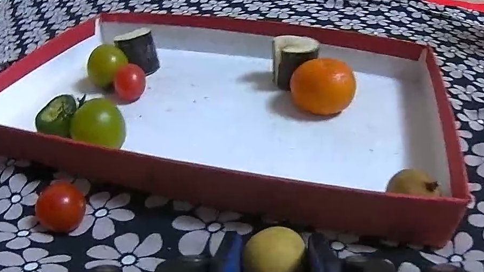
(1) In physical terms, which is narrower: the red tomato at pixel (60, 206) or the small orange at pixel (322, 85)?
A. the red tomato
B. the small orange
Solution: A. the red tomato
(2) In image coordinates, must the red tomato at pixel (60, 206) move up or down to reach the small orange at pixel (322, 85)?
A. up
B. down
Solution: A. up
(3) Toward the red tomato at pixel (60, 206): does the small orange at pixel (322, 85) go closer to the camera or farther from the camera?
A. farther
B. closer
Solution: B. closer
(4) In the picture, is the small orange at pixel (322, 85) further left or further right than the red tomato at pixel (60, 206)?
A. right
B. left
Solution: A. right
